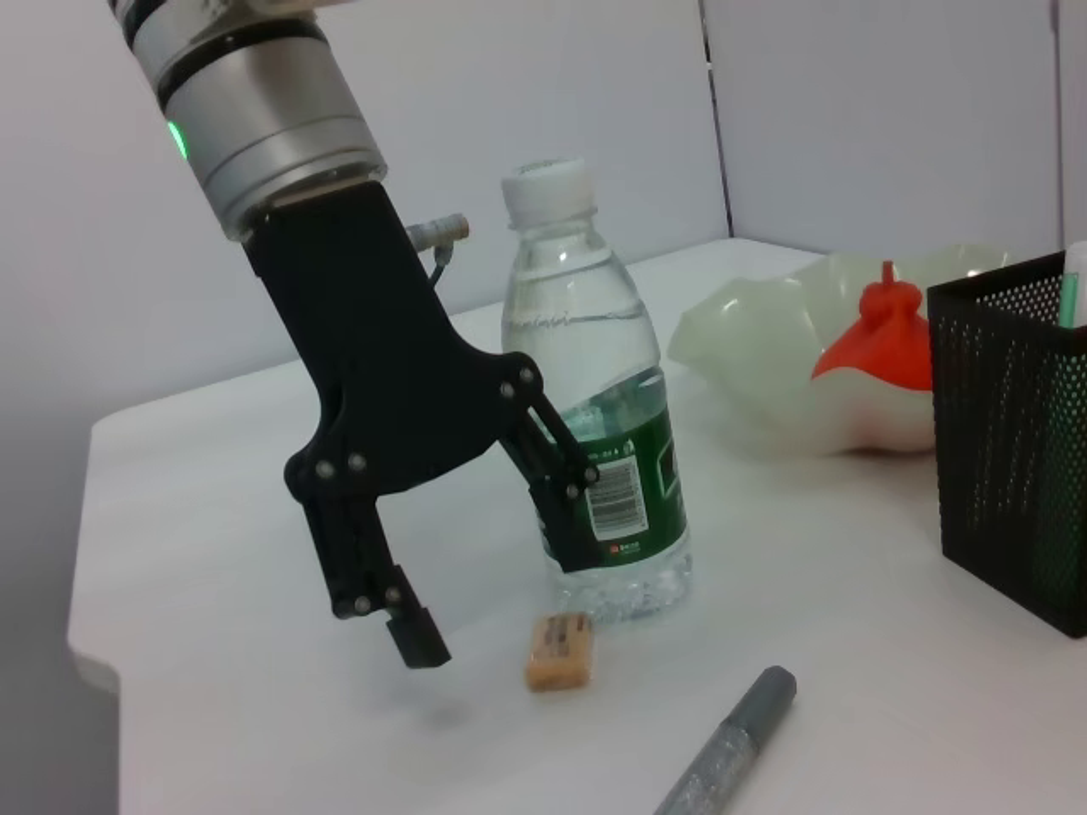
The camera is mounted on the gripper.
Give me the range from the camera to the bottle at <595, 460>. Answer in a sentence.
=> The depth of the bottle at <595, 460> is 37.9 centimeters.
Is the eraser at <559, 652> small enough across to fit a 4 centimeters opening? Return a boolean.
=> true
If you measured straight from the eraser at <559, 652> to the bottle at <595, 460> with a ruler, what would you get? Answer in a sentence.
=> Measured in 3D, the distance from the eraser at <559, 652> to the bottle at <595, 460> is 7.1 centimeters.
